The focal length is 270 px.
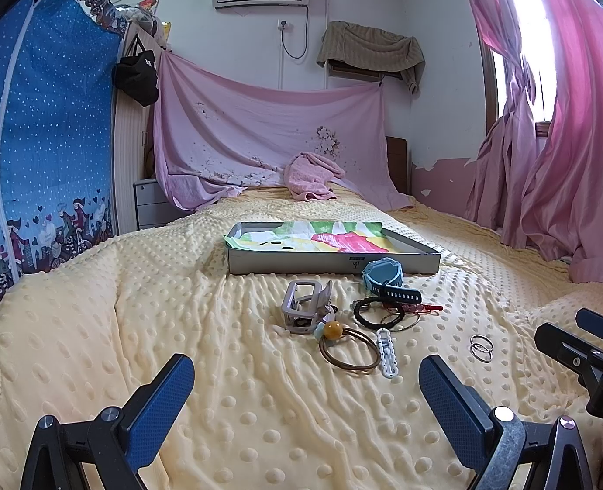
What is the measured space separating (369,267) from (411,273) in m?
0.099

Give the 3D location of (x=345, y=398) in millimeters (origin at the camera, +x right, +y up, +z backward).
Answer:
(32, -110, -171)

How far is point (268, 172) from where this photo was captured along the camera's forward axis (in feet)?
5.164

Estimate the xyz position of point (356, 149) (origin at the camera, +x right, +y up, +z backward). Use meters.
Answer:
(0.399, 0.712, -1.864)

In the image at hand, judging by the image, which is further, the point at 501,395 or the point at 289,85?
the point at 289,85

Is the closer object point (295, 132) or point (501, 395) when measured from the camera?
point (501, 395)

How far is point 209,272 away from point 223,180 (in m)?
1.219

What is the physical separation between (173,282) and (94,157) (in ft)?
3.406

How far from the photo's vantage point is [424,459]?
0.115 meters

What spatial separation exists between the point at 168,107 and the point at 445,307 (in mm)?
1904

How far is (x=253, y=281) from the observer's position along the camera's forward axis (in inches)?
13.29

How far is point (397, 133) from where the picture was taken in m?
1.921

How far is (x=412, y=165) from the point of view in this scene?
1.952m

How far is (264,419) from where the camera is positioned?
0.153 metres

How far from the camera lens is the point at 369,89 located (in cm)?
181.3

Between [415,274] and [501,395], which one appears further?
[415,274]

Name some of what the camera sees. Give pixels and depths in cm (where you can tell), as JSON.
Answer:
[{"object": "shallow grey tray", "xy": [333, 264], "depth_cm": 37.6}, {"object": "pink towel", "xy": [311, 177], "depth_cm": 144.0}, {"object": "amber bead", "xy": [333, 330], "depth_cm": 23.4}, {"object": "blue watch", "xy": [384, 275]}, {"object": "white clip", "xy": [388, 354], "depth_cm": 21.6}, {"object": "blue fabric wardrobe", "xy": [36, 151]}]

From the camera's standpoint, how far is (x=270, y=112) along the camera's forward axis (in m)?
1.746
